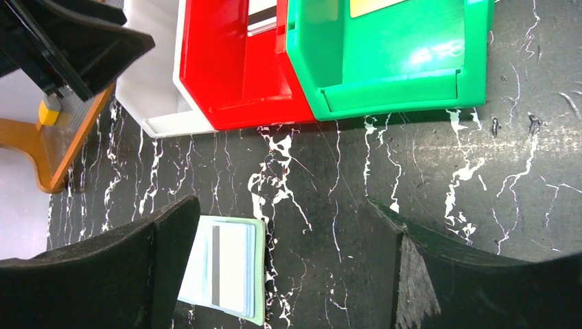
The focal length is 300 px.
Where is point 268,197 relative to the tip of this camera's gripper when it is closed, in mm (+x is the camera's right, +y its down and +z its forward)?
(-16, 13, 159)

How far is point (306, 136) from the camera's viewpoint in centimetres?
28.9

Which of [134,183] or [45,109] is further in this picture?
[45,109]

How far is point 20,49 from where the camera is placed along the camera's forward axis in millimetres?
207

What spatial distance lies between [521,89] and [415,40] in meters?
0.08

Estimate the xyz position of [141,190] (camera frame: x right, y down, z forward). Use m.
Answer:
(-0.222, 0.034, 0.438)

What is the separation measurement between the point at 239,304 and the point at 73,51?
0.880ft

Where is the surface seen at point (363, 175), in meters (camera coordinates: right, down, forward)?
(0.061, 0.007, 0.255)

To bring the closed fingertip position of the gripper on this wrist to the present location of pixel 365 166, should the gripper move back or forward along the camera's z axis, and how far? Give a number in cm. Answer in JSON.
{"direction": "forward", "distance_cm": 10.5}

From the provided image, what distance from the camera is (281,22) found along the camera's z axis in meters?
0.22

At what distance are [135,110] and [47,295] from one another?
344mm

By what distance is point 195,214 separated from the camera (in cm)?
14.4

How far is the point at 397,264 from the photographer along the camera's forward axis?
0.312ft

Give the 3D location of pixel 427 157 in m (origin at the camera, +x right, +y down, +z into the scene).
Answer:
(0.105, -0.008, 0.227)

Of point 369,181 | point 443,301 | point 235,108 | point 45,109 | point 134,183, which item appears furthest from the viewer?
point 45,109

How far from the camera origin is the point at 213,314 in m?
0.34

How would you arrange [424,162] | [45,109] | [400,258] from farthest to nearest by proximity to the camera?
[45,109] → [424,162] → [400,258]

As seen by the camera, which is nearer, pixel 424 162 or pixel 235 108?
pixel 424 162

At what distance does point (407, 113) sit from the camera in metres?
0.24

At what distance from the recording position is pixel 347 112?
0.23m

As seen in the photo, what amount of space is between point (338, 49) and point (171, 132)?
217 mm

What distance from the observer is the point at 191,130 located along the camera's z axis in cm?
33.8

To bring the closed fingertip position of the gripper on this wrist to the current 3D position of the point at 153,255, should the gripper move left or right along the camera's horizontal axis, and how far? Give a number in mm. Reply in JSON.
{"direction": "left", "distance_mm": 38}

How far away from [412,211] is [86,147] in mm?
578

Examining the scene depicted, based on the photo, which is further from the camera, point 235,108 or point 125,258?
point 235,108

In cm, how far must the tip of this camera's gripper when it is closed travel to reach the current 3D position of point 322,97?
11.3
